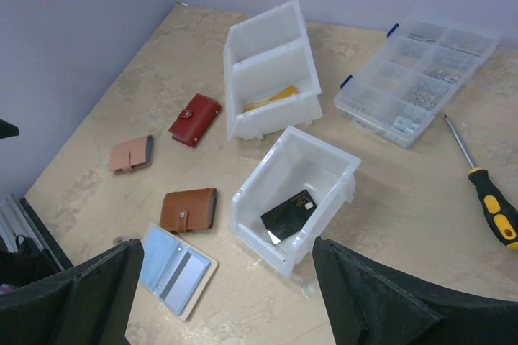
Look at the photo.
1. Do you know how far the fingertips are from the yellow-and-black screwdriver at (497,208)?
(A) 70.7 cm
(B) 37.3 cm
(B)
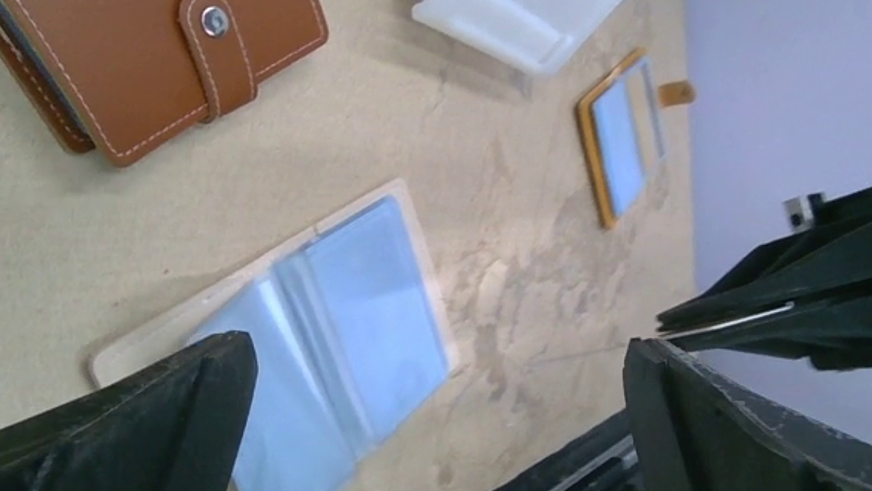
2. Do you know how far the fingertips are from the card holder at (309,337)?
(A) 12.9 cm
(B) 6.8 cm
(A)
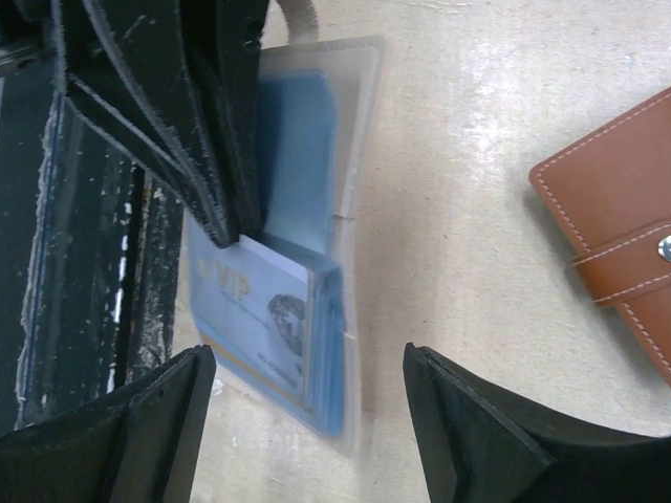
3. Do you know how far the fingertips are from the brown wallet at (659,253)?
(A) 6.6 cm
(B) 13.0 cm
(B)
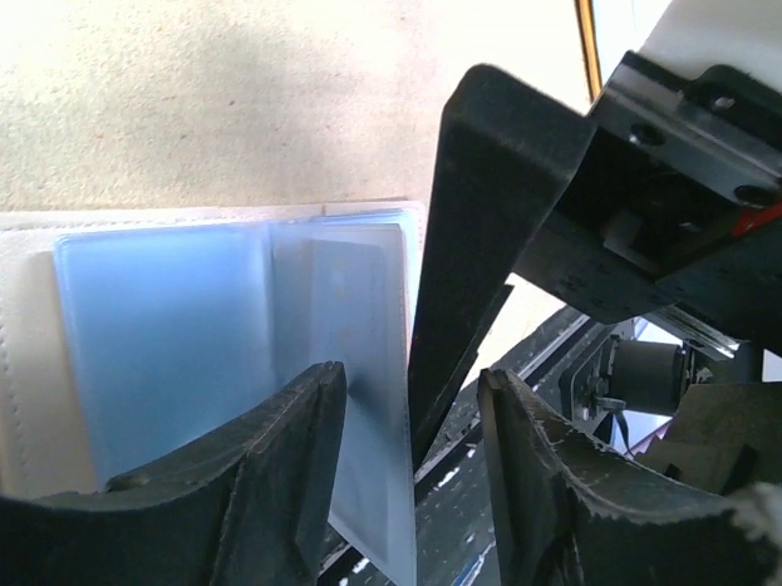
4. Do you know how far the fingertips are from the credit cards at (340,310)?
(A) 2.8 cm
(B) 1.5 cm
(A)
